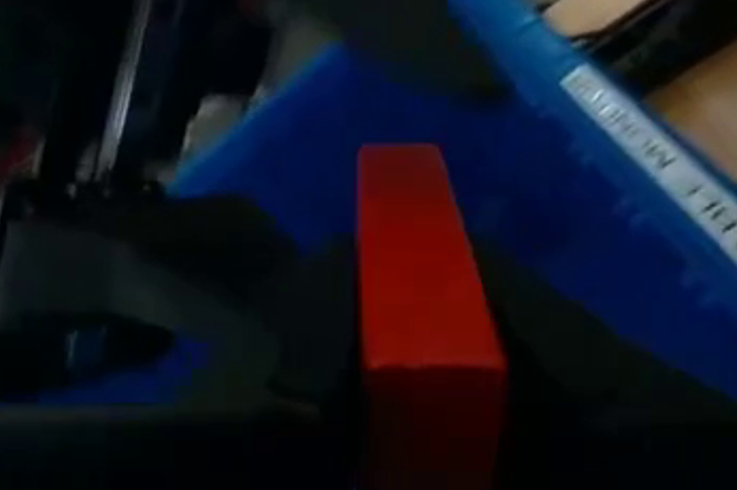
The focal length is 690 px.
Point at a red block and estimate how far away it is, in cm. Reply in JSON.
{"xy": [422, 286], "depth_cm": 8.4}
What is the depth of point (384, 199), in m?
0.11
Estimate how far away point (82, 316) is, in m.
0.15
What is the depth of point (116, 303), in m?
0.14
